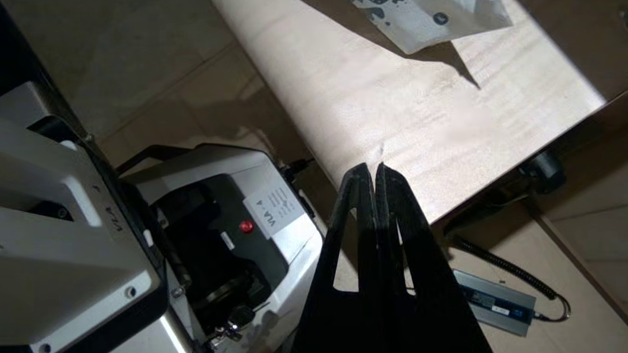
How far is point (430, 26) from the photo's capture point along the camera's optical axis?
0.867ft

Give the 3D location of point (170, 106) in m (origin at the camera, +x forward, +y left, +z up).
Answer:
(1.272, 0.454, 0.226)

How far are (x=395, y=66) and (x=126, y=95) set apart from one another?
1.212m

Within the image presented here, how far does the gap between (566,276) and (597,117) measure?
96.5cm

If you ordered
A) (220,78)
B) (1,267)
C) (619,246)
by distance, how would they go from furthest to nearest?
(220,78), (619,246), (1,267)

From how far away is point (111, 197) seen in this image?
45.0 cm

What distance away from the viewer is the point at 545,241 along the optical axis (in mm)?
1070

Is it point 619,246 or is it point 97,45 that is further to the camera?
point 97,45

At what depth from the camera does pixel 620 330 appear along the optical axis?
3.278 feet

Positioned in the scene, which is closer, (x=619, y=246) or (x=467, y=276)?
(x=619, y=246)

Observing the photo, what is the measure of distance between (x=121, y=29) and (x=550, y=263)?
61.92 inches

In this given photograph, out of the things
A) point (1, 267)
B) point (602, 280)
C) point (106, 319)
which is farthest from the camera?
point (602, 280)

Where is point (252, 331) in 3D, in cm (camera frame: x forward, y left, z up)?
(80.5, 12.7, -32.5)

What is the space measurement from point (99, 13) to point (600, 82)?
1541 mm

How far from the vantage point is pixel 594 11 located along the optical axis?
1.006 ft

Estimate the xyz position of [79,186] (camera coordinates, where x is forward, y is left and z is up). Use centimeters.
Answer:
(40.4, 23.6, -1.1)

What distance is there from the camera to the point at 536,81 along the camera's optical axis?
30.0cm

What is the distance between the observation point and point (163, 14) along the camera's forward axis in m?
1.351

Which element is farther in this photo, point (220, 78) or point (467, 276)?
point (220, 78)

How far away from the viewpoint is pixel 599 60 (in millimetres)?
297

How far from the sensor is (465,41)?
31.4cm

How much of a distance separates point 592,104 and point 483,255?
33.39 inches

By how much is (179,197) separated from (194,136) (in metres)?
0.363
